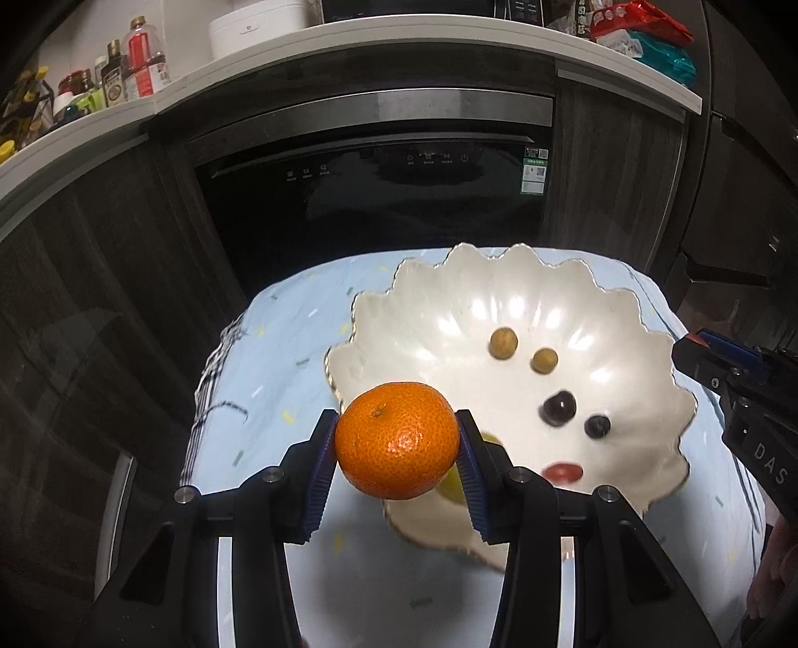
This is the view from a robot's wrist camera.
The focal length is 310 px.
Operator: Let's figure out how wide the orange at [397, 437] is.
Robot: 4.1 cm
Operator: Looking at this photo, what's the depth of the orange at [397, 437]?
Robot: 9.0 cm
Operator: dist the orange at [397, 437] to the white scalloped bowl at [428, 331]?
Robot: 18.9 cm
